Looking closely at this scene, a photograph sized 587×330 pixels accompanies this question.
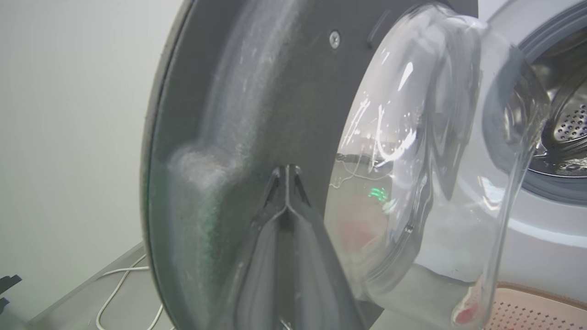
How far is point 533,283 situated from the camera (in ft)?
1.50

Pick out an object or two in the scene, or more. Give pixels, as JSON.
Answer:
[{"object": "door", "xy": [257, 91]}, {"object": "white cable", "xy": [114, 293]}, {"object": "glass bowl", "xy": [413, 137]}]

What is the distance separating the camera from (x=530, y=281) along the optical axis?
460 millimetres

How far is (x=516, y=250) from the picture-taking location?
0.45 meters

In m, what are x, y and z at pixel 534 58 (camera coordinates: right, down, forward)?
(0.382, -0.154, 0.334)

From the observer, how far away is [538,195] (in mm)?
406

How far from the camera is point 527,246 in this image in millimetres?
436

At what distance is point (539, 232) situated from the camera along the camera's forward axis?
42.1 cm

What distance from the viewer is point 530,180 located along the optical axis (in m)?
0.41

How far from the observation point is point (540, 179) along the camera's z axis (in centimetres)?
39.9
